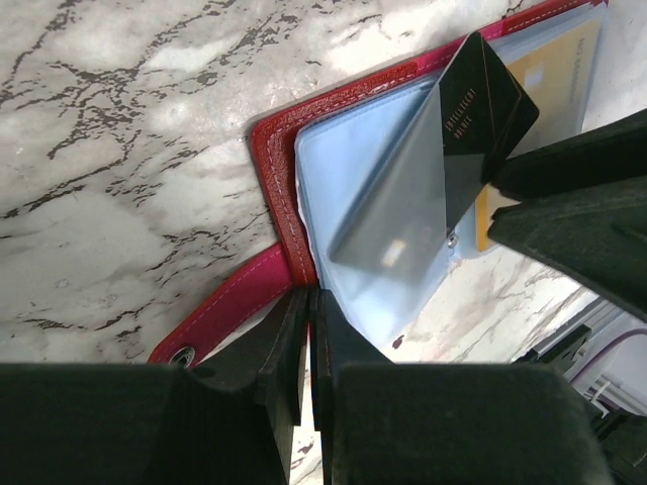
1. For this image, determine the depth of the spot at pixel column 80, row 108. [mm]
Roughly 84 mm from the viewpoint.
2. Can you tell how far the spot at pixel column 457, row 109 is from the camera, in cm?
It's 13.2 cm away.
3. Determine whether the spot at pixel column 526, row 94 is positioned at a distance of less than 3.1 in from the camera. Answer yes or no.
No.
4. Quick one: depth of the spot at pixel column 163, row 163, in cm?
Roughly 10.0 cm.
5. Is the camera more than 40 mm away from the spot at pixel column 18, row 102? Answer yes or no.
Yes.
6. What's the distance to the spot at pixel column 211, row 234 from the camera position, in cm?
11.8 cm, roughly.
